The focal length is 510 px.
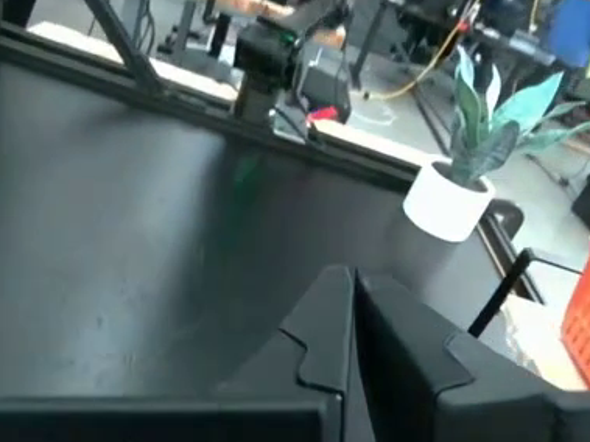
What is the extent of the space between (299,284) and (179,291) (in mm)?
113

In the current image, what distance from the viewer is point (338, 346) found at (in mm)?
70

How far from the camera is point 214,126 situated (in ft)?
2.245

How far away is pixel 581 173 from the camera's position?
393.2 centimetres

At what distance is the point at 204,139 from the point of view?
2.134ft

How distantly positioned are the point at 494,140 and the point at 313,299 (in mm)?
566

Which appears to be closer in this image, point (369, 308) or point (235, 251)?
point (369, 308)

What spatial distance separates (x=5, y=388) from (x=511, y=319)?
29.4cm

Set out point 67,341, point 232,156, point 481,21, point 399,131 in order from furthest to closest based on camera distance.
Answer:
1. point 481,21
2. point 399,131
3. point 232,156
4. point 67,341

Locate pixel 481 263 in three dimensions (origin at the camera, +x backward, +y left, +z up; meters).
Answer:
(-0.616, -0.232, -0.053)

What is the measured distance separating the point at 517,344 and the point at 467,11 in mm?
4114

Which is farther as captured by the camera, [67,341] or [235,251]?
[235,251]

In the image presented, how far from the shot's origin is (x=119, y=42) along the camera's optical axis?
25.44 inches

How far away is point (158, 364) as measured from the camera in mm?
348

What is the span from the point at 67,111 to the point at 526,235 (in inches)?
109.14

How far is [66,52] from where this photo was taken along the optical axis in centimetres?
68.0

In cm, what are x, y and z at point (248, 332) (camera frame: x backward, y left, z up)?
(-39.9, 3.6, -8.7)

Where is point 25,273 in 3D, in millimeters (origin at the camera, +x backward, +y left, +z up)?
(-376, 197, -38)

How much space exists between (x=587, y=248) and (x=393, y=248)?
2.945 metres

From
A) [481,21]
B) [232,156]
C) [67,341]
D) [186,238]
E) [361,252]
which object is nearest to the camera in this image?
[67,341]

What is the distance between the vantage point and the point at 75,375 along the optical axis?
0.321 m

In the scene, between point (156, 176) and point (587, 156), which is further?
point (587, 156)

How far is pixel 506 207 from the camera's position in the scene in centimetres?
73.4
